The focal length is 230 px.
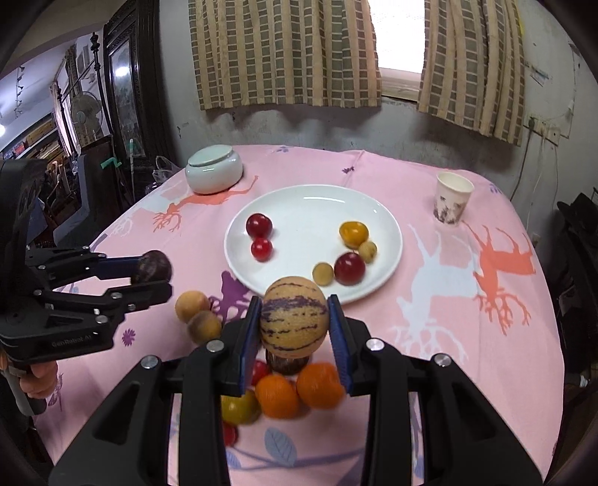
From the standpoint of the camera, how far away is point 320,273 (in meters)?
0.272

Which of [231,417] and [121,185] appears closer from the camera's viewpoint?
[231,417]

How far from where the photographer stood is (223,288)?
294 mm

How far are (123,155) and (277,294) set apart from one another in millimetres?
1883

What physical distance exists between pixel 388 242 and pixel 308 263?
0.120m

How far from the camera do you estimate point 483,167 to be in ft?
2.445

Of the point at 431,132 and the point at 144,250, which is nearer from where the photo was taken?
the point at 144,250

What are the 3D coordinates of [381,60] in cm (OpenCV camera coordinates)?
(36.3, -78.0, 69.2)

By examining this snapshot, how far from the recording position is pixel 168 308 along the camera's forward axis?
10.91 inches

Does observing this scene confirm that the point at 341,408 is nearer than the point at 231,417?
No

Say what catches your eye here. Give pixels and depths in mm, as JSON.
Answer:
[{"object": "plate", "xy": [310, 202], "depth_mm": 410}]

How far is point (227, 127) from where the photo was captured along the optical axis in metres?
1.145

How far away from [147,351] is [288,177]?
430 mm

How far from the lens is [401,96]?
73.3 centimetres

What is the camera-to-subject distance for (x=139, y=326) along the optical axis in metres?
0.253

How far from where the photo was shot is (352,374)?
0.215ft

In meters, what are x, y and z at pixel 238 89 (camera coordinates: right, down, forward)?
(-0.281, -0.749, 0.905)

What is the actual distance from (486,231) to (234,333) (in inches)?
18.03
